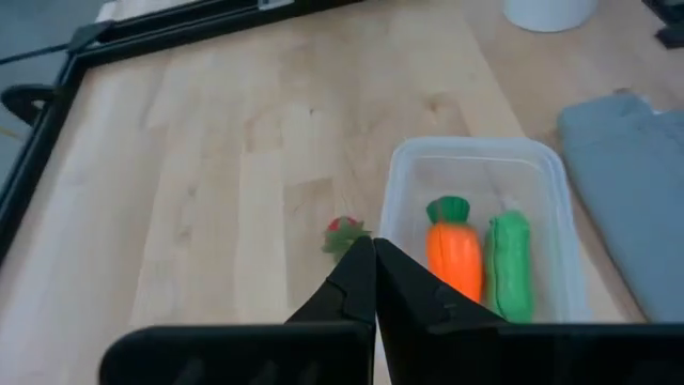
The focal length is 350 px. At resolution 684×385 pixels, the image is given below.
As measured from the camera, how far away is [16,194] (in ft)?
1.267

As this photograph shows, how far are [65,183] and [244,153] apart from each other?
0.718 feet

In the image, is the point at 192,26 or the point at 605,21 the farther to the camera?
the point at 192,26

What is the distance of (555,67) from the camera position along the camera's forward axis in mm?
358

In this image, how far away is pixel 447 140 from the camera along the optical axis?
0.274 m

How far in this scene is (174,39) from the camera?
49.6cm

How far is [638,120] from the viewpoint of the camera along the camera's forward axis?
290 mm

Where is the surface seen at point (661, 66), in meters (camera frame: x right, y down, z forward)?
(0.308, -0.126, 0.334)

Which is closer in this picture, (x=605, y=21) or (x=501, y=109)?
(x=501, y=109)

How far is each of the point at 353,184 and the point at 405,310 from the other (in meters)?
0.260

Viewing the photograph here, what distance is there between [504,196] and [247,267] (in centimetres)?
23.0

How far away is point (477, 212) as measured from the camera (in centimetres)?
28.9

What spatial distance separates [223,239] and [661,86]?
43.5 centimetres

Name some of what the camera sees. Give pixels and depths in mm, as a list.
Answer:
- green pod (511, 264): 235 mm
- orange carrot (454, 249): 237 mm

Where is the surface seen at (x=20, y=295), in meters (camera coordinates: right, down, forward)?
(-0.309, 0.095, 0.327)

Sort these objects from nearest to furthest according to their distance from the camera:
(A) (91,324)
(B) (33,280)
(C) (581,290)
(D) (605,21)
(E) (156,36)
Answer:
(C) (581,290), (A) (91,324), (B) (33,280), (D) (605,21), (E) (156,36)

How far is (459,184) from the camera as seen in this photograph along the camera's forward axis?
11.82 inches

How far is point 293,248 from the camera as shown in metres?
0.304
